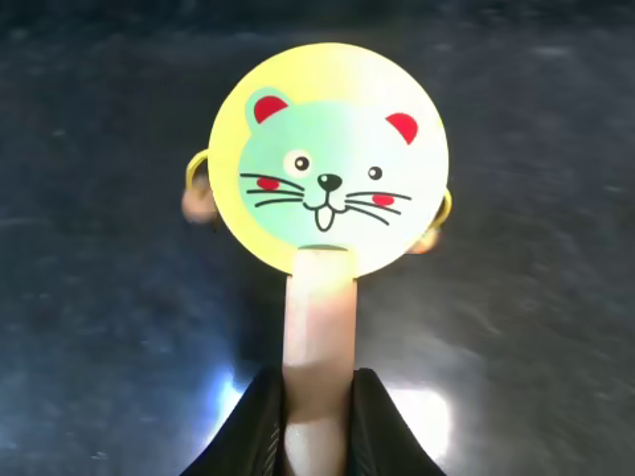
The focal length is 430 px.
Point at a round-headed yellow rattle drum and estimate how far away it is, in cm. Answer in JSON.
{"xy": [326, 154], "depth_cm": 7.7}
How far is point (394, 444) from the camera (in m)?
0.070
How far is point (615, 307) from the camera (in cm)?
20.5
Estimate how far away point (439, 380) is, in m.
0.198
